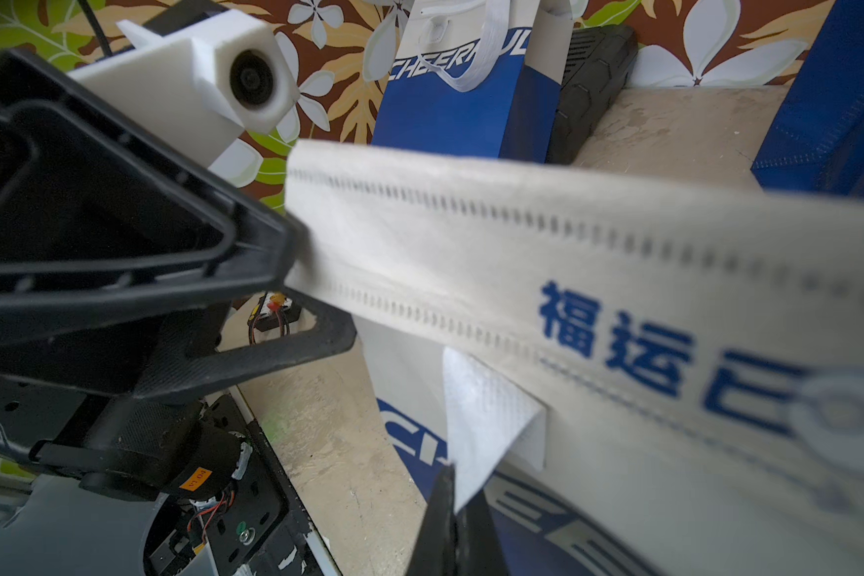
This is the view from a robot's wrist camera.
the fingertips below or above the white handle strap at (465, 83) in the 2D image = below
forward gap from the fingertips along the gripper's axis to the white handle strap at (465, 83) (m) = 0.340
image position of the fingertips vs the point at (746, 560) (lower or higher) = higher
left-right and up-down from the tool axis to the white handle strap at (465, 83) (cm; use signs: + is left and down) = -1.1, -11.8
